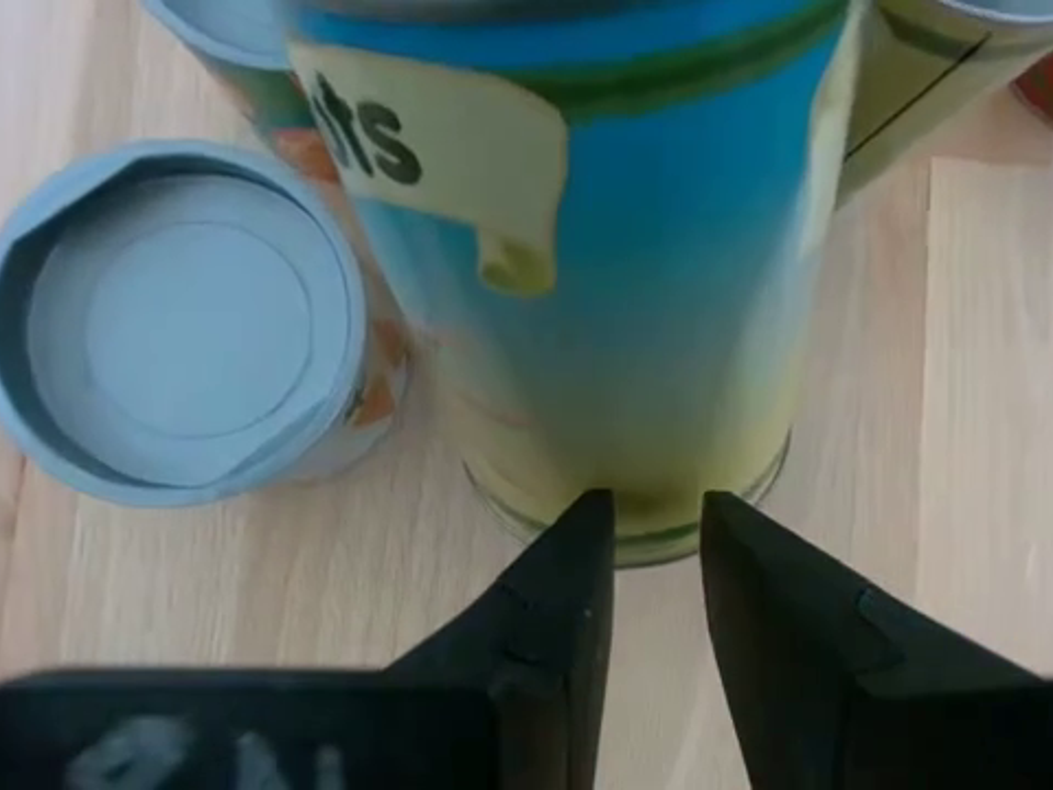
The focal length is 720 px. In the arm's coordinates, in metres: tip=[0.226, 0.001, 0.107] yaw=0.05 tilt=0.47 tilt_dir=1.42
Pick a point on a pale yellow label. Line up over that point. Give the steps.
Pale yellow label: at (448, 141)
Where the gripper would land: (646, 512)
Error right in the image ≈ -0.028 m
Error up in the image ≈ 0.035 m
Image right, in the arm's axes = (cos(yaw), sin(yaw)) = (cos(0.05), sin(0.05)) = (0.999, 0.050)
Image up, in the arm's axes = (-sin(yaw), cos(yaw)) = (-0.050, 0.999)
Move = error right · image right + error up · image up = -0.028 · (0.999, 0.050) + 0.035 · (-0.050, 0.999) = (-0.030, 0.034) m
Target = tip + move = (0.226, 0.001) + (-0.030, 0.034) = (0.196, 0.035) m
Length of the move = √((-0.030)² + 0.034²) = 0.045 m
Lined up to begin with (within 0.02 m)? 0.045 ≥ 0.02, so no
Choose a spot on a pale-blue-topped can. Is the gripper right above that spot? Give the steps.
Pale-blue-topped can: at (584, 150)
Where the gripper would land: (646, 512)
Error right in the image ≈ -0.016 m
Error up in the image ≈ 0.035 m
Image right, in the arm's axes = (cos(yaw), sin(yaw)) = (cos(0.05), sin(0.05)) = (0.999, 0.050)
Image up, in the arm's axes = (-sin(yaw), cos(yaw)) = (-0.050, 0.999)
Move = error right · image right + error up · image up = -0.016 · (0.999, 0.050) + 0.035 · (-0.050, 0.999) = (-0.018, 0.034) m
Target = tip + move = (0.226, 0.001) + (-0.018, 0.034) = (0.208, 0.035) m
Length of the move = √((-0.018)² + 0.034²) = 0.038 m
Lined up (within 0.02 m)? 0.038 ≥ 0.02, so no
